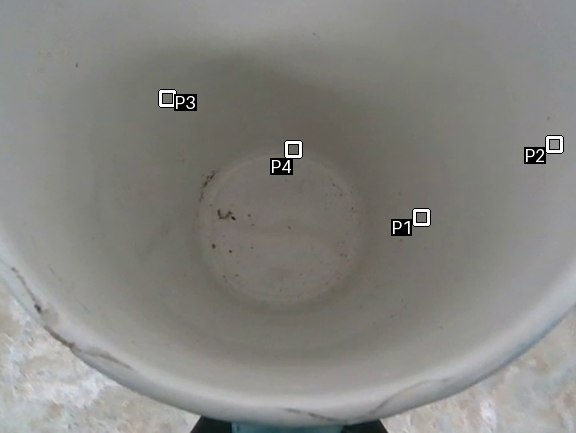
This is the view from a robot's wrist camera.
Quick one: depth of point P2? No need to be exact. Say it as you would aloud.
seven centimetres
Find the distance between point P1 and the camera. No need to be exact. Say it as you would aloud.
eleven centimetres
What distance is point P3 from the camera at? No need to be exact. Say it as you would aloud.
eleven centimetres
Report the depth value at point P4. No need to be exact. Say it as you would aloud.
fifteen centimetres
